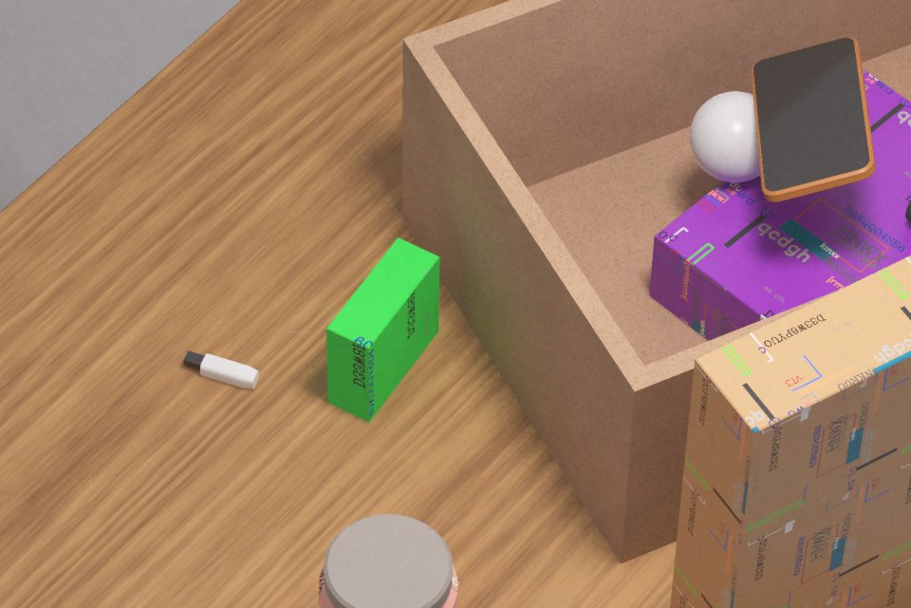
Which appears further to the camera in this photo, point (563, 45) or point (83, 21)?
point (83, 21)

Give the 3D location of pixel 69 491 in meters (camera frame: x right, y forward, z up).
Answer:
(-0.234, 2.295, -0.114)

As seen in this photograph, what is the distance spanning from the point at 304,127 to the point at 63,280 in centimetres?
19.9

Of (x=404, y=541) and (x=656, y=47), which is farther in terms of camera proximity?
(x=656, y=47)

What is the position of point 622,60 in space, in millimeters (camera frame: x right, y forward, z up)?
(106, 2395, 154)

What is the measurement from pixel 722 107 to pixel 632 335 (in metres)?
0.15

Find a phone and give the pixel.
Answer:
[811, 120]

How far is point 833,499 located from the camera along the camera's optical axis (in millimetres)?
2086

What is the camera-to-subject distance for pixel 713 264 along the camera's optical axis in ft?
7.64

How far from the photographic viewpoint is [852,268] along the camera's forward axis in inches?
91.70

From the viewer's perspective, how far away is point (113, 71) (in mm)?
3467

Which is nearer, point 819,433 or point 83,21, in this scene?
point 819,433

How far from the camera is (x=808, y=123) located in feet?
7.54

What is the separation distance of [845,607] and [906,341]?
0.23 m

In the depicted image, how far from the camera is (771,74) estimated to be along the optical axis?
235.0cm

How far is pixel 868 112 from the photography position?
94.87 inches

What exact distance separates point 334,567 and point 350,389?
9.34 inches

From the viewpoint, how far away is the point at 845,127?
2282 mm

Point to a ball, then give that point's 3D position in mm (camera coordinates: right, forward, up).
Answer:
(727,137), at (168, 2331, 103)
